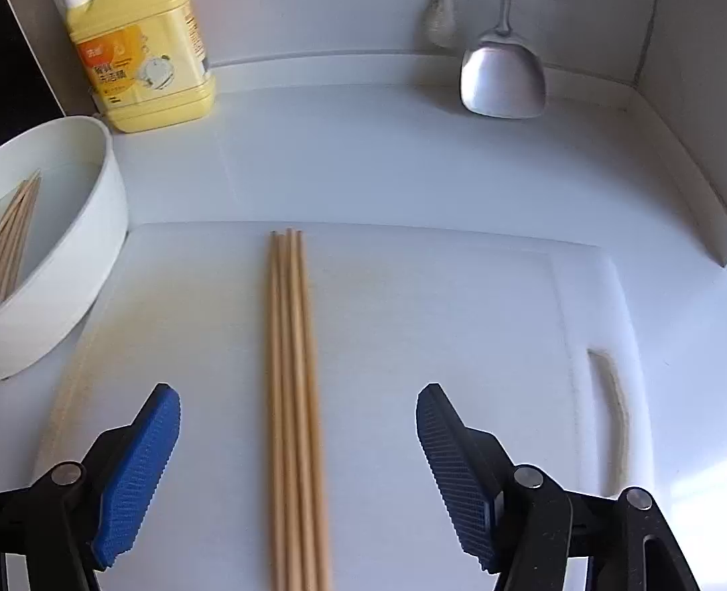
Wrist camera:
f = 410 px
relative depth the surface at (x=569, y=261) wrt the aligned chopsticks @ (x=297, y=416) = 7 cm
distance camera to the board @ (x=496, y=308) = 26 cm
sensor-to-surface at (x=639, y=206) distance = 34 cm
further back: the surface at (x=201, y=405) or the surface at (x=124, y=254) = the surface at (x=124, y=254)
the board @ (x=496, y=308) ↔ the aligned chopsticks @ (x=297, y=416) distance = 14 cm
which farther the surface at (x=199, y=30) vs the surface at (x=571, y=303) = the surface at (x=199, y=30)
